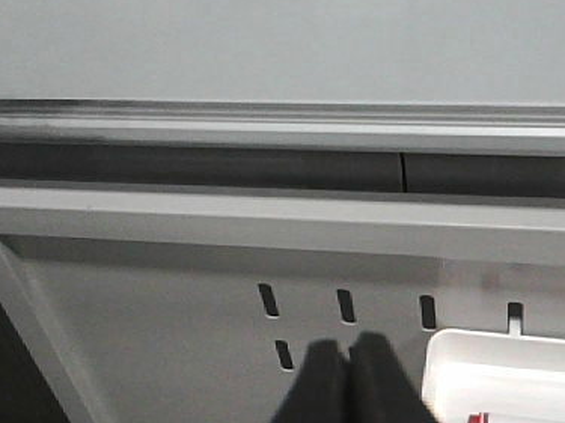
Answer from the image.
Operator: Find the distance between the perforated panel at pixel (201,328) and the camera.
Robot: In camera coordinates, the perforated panel at pixel (201,328) has a depth of 39.7 centimeters.
Operator: Camera-wise, the spot at (128,47) or the spot at (54,232), which is closer?
Robot: Of the spot at (128,47) and the spot at (54,232), the camera is closer to the spot at (128,47).
Operator: Distance of the spot at (523,282) from the lens?
Robot: In camera coordinates, the spot at (523,282) has a depth of 31.6 centimeters.
